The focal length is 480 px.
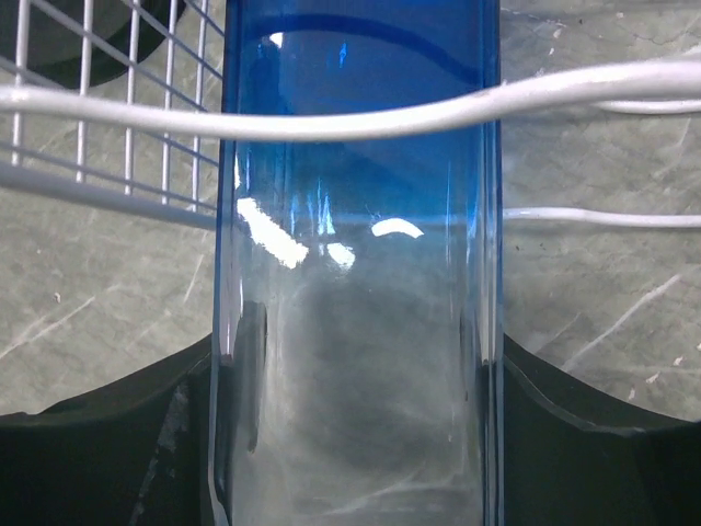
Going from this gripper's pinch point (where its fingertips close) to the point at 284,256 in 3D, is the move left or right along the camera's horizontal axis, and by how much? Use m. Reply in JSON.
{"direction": "left", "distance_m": 0.018}

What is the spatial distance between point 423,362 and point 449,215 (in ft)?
0.103

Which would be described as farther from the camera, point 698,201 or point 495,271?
point 698,201

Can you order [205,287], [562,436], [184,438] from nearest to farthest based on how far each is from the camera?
[562,436] → [184,438] → [205,287]

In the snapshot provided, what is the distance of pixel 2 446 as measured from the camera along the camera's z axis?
0.050m

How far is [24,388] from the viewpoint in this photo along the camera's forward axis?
0.696ft

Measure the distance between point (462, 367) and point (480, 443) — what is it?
16mm

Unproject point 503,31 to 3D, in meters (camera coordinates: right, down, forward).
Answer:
(0.057, -0.087, 0.173)

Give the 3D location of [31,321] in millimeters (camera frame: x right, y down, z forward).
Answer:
(-138, 25, 214)

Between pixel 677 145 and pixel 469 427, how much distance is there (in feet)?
0.431

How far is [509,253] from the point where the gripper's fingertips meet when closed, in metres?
0.061

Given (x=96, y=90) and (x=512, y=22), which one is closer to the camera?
(x=512, y=22)

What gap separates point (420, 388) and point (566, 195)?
104 millimetres

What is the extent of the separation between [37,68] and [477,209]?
8.04 inches

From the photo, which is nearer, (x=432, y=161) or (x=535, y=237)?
(x=432, y=161)

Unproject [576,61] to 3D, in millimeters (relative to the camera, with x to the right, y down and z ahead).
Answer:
(83, -74, 168)

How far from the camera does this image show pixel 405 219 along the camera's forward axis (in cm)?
9.9

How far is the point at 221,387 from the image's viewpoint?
10.6cm

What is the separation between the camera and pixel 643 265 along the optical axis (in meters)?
0.158

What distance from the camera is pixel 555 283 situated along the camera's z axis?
0.540 feet

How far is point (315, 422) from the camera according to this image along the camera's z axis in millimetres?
103

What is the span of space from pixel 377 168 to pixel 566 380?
57 mm

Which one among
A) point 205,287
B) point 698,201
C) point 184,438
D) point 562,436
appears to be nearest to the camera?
point 562,436

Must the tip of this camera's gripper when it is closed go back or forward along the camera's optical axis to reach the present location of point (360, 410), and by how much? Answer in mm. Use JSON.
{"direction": "back", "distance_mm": 48}

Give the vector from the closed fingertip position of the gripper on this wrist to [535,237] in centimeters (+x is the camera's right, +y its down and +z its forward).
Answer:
(6.2, -2.7, 1.8)

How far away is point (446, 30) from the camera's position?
0.331ft

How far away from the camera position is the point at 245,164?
4.01 inches
